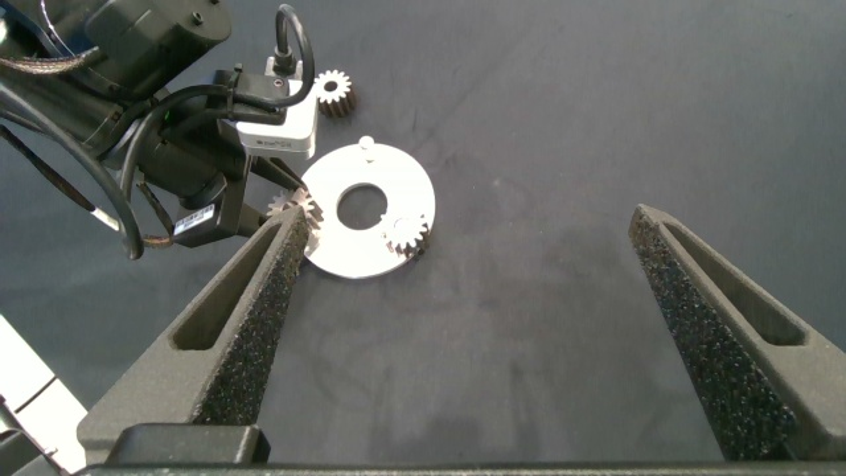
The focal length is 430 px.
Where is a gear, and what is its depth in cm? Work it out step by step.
Pixel: (333, 85)
Edge pixels: (332, 70), (340, 116)
Span in pixels = √((340 − 332)² + (116 − 70)²) = 47 px
Physical span ≈ 5.0 cm
Distance = focal length × physical span / span in pixels = 430 × 5.0 / 47 = 45.7 cm
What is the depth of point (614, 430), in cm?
33.1
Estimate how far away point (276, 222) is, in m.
0.112
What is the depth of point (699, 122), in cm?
42.5
